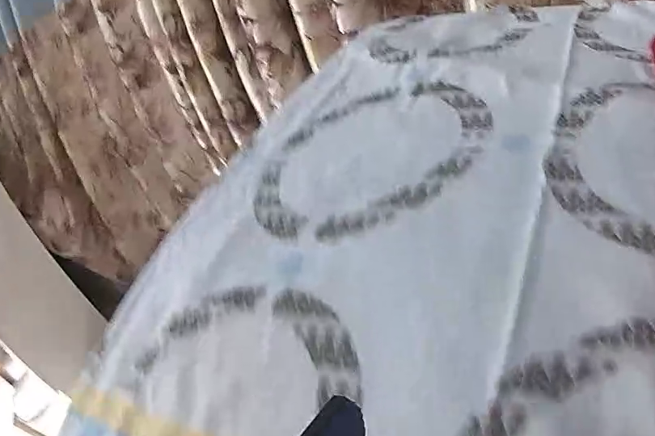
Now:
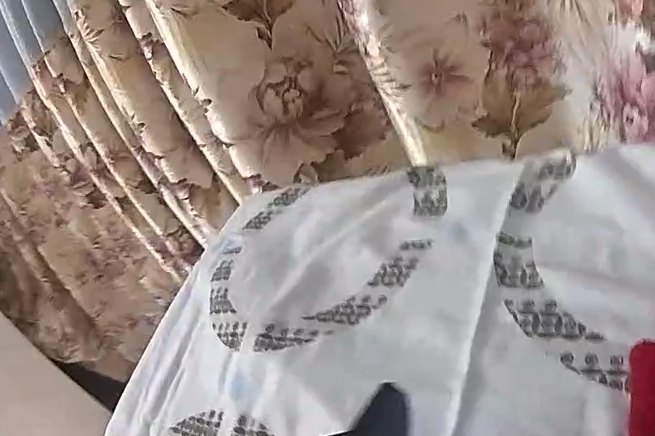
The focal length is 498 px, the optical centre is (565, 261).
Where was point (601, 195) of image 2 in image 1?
[627, 16]
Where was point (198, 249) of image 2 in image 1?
[254, 116]
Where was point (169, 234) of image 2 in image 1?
[227, 101]
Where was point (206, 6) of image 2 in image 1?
out of view
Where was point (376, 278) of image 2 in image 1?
[503, 38]
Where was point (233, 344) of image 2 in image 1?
[403, 63]
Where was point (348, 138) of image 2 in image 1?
hidden
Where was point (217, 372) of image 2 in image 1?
[390, 75]
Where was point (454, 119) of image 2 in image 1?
hidden
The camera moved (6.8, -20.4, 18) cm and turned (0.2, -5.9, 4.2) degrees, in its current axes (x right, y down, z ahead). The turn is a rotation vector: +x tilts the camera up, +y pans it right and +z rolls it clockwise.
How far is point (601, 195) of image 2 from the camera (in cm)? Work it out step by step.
In image 1: (627, 16)
Lens distortion: too large to triangulate
Estimated depth ≈ 24.2 cm
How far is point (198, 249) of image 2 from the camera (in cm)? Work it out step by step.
In image 1: (254, 116)
Lens distortion: too large to triangulate
Estimated depth ≈ 63.9 cm
